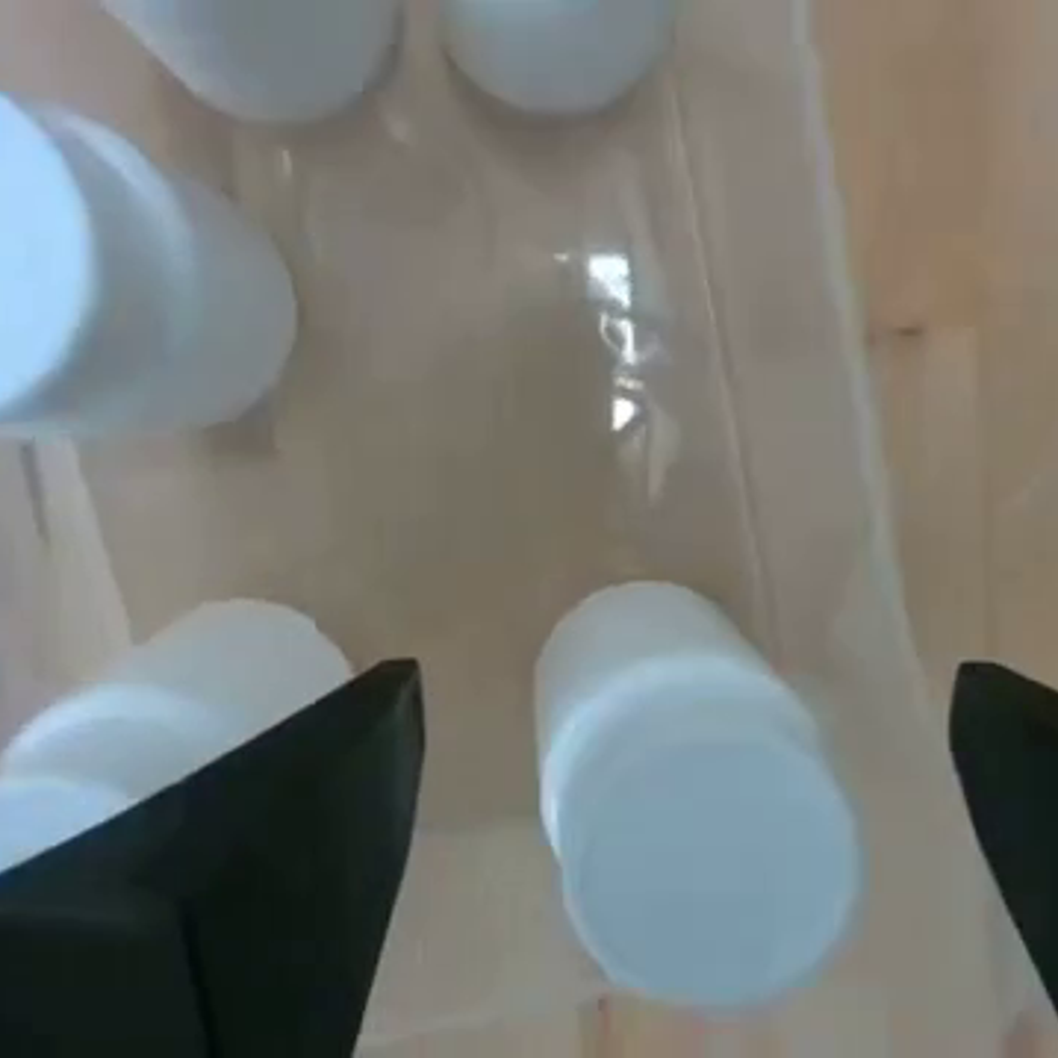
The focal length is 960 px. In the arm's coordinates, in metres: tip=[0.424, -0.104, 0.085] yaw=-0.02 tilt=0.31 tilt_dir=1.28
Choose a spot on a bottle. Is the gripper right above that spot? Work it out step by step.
Bottle: pixel (694, 803)
Where the gripper would land: (680, 684)
Gap right in the picture ≈ 0.000 m
Gap up in the picture ≈ -0.013 m
Picture right, in the arm's axes = (cos(yaw), sin(yaw)) = (cos(-0.02), sin(-0.02)) = (1.000, -0.020)
Picture up, in the arm's axes = (-sin(yaw), cos(yaw)) = (0.020, 1.000)
Move = gap right * picture right + gap up * picture up = 0.000 * (1.000, -0.020) + (-0.013) * (0.020, 1.000) = (0.000, -0.013) m
Goal = tip + move = (0.424, -0.104) + (0.000, -0.013) = (0.424, -0.117) m
Distance to move = sqrt(0.000^2 + (-0.013)^2) = 0.013 m
Lined up (within 0.02 m)? 0.013 < 0.02, so yes
